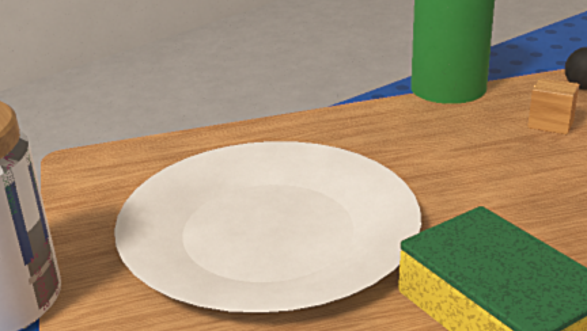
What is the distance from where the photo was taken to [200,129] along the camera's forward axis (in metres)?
0.702

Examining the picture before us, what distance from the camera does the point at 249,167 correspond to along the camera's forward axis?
0.618 meters

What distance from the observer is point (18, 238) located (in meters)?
0.447

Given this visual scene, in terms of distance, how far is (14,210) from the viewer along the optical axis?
43.9 cm

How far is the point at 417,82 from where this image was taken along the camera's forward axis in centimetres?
73.6

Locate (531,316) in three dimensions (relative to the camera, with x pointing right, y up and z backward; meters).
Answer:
(0.123, -0.078, -0.414)

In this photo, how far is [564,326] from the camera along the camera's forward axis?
16.19 inches

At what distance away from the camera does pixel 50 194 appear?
2.014 feet

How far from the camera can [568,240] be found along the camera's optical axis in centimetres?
53.7

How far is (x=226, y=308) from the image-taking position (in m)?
0.460
